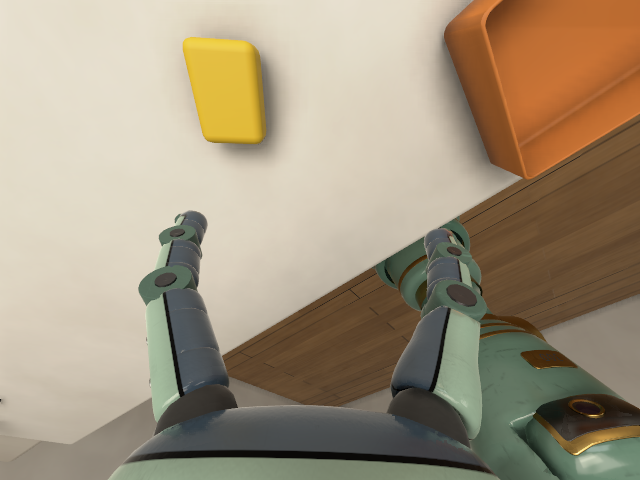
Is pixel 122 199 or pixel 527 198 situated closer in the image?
pixel 122 199

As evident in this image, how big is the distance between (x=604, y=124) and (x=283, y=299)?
43.5 cm

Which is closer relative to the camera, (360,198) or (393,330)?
(360,198)

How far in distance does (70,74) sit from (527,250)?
1.93 metres

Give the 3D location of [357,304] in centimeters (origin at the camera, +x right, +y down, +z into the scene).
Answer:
(26.5, 45.6, 158.8)

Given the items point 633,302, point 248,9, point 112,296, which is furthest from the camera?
point 633,302

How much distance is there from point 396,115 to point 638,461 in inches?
14.33

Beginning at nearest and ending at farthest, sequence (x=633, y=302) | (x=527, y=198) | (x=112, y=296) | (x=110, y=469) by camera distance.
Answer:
(x=112, y=296) → (x=527, y=198) → (x=110, y=469) → (x=633, y=302)

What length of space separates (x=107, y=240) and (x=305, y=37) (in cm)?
34.1

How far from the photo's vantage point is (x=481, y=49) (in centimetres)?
17.0

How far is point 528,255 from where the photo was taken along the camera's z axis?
4.652ft

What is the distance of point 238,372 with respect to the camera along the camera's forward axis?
2044 mm

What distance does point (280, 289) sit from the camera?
14.91 inches

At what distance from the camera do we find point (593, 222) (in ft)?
4.25

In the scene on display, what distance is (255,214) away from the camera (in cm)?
29.3

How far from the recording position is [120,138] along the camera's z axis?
232 millimetres

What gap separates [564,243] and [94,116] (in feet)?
6.82

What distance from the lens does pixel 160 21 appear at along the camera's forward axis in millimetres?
184

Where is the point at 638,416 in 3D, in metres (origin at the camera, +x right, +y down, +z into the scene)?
(0.280, 0.155, 0.198)

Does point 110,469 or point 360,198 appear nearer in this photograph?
point 360,198

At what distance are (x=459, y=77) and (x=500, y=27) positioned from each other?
4.4 cm

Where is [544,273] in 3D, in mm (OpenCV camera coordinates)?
(1529, 228, 1529)

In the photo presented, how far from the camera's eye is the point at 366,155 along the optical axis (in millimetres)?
259
